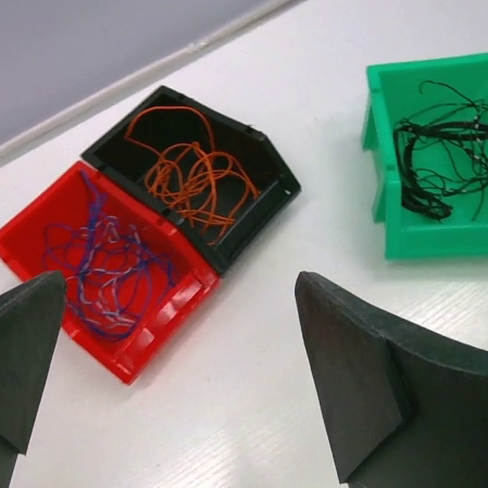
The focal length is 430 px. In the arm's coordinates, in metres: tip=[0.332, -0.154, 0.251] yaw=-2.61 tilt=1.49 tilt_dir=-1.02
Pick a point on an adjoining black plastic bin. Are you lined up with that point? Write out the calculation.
Adjoining black plastic bin: pixel (124, 162)
Where the gripper would land, going straight down: (257, 415)
Offset right in the image ≈ -0.114 m
Offset up in the image ≈ 0.248 m
Image right, in the arm's axes = (cos(yaw), sin(yaw)) = (cos(-2.61), sin(-2.61)) = (-0.862, -0.507)
Image up, in the arm's axes = (-sin(yaw), cos(yaw)) = (0.507, -0.862)
Move = offset right × image right + offset up × image up = -0.114 × (-0.862, -0.507) + 0.248 × (0.507, -0.862) = (0.224, -0.156) m
Goal = tip + move = (0.332, -0.154) + (0.224, -0.156) = (0.556, -0.310) m
Distance to move = √(0.224² + (-0.156)²) = 0.273 m
Lined up (within 0.02 m)? 0.273 ≥ 0.02, so no
